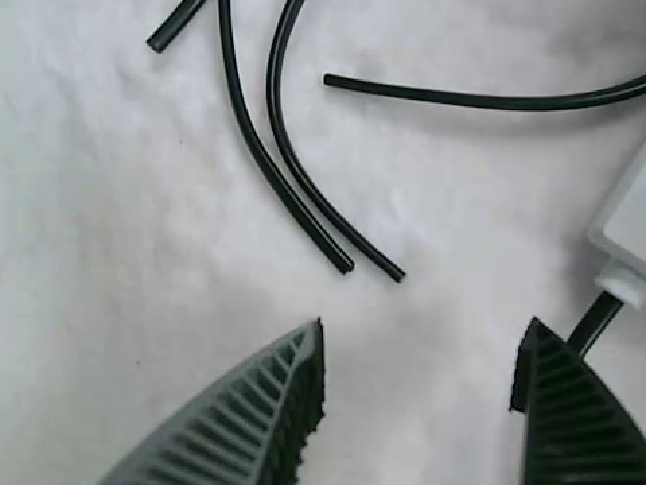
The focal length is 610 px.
- At what distance from the camera does the surface at <588, 85> appear? Use centimeters. Reply in plain English.
- 14.5 cm or so.
- Check whether the surface at <100, 338> lies at a greater depth than the surface at <415, 183>. (Y/N)
- Y.
- For this image, determine the depth of the surface at <420, 97>. Use centimeters. Reply in plain English.
- 15.3 cm.
- Depth to the surface at <635, 402>, please. Use centimeters. Reply in plain English.
- It's roughly 13.8 cm from the lens.
